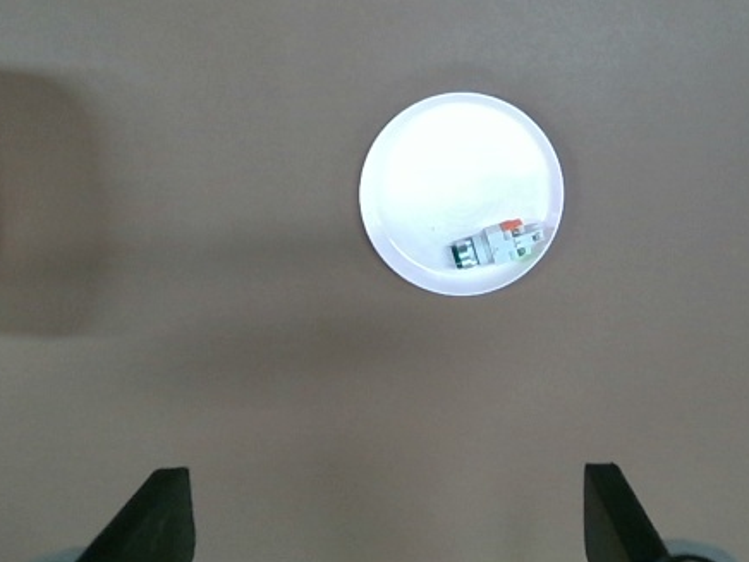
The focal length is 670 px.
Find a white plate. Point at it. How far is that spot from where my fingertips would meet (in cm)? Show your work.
Where the fingertips would meet: at (387, 478), depth: about 16.4 cm
White plate: at (459, 164), depth: about 61.1 cm
Forward = object depth - fingertip depth = 61.1 - 16.4 = 44.7 cm
Right of the fingertips: about 3.7 cm
Down from the fingertips: about -12.6 cm
Distance = sqrt(forward^2 + right^2 + down^2) = sqrt(44.7^2 + 3.7^2 + (-12.6)^2) = 46.6 cm
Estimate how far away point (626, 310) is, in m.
0.635
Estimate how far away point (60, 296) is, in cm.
64.1
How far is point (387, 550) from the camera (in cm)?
68.0
